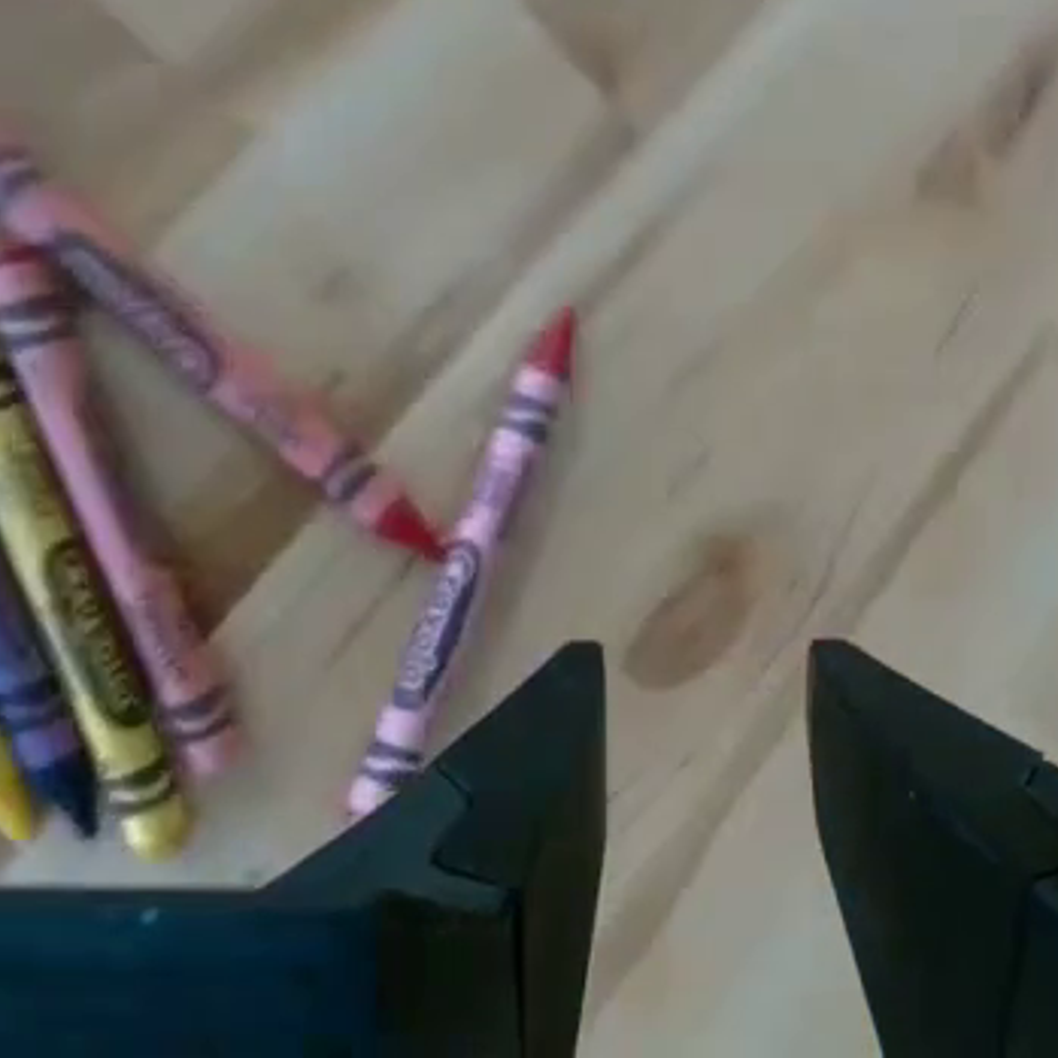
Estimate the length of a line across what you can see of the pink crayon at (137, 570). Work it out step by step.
Physical span: about 8.2 cm
Edges: (1, 249), (221, 769)
Span in pixels = sqrt((221 - 1)^2 + (769 - 249)^2) = 565 px
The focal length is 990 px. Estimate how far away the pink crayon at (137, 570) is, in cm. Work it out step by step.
Distance = focal length * physical span / span in pixels = 990 * 8.2 / 565 = 14.4 cm
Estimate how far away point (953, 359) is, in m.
0.203
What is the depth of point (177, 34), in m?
0.144
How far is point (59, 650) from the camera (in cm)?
14.2
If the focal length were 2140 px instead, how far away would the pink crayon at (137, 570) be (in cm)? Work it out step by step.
Distance = focal length * physical span / span in pixels = 2140 * 8.2 / 565 = 31.1 cm
